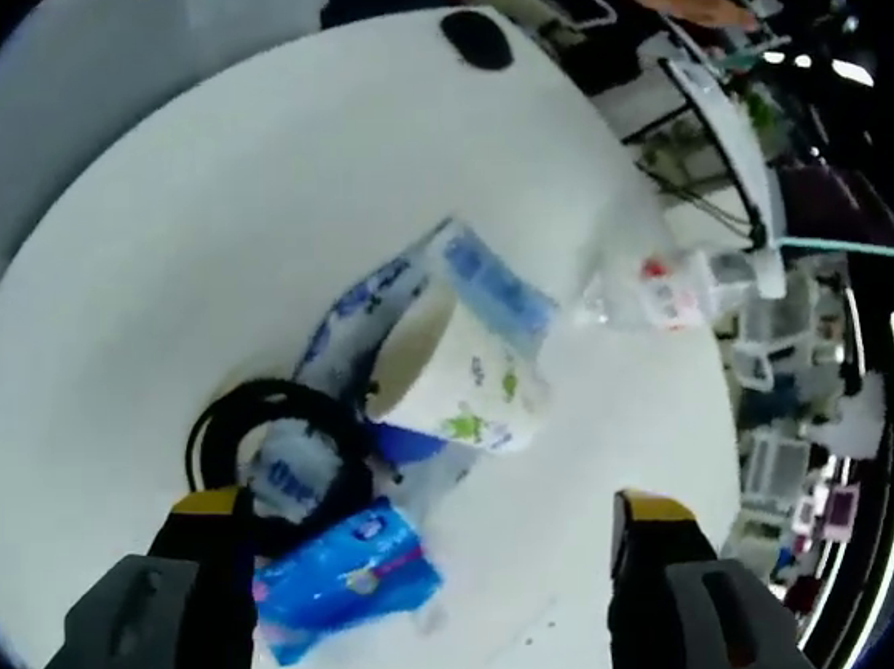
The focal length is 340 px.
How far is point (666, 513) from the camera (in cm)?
7.1
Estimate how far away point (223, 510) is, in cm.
7.7
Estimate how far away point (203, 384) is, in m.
0.168
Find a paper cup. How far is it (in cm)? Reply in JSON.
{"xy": [447, 378], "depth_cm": 13.8}
